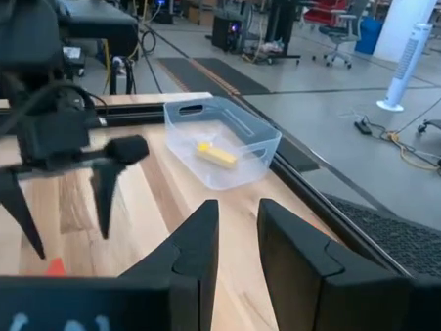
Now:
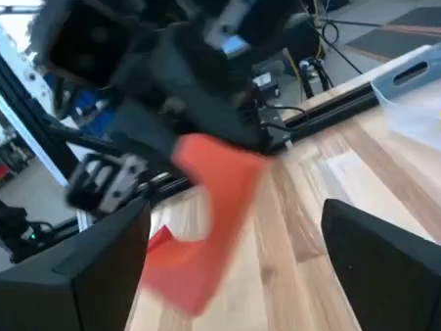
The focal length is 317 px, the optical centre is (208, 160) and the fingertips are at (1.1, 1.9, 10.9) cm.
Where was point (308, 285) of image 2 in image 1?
[65, 252]
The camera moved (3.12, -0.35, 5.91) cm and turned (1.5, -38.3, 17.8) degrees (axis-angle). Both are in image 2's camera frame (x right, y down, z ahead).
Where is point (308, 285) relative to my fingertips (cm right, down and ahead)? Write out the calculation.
Match in image 1: (65, 252)
Lens distortion: small
Without the rotation = (65, 252) rotated by (-1.5, 38.3, -17.8) degrees = (319, 263)
Shift in y = 263 - 285 = -22 px
Pixels from centre = 263 - 160 = 103 px
Depth = (focal length * move down - pixels from centre * move ahead) / shift = (317 * (-0.35) - 103 * 5.91) / (-22) = (-110.95 - 608.73) / (-22) = -719.68 / (-22) = 32.7 cm
Right of the camera = (x - centre x) * depth / focal length = (308 - 208) * 32.7 / 317 = 10.3 cm
Down from the camera = (y - centre y) * depth / focal length = (285 - 160) * 32.7 / 317 = 12.9 cm
From the fingertips = (right, down, depth) - fingertips = (10.3, 12.9, 32.7) - (1.1, 1.9, 10.9) = (9.2, 11.0, 21.8) cm
Between the fingers? no
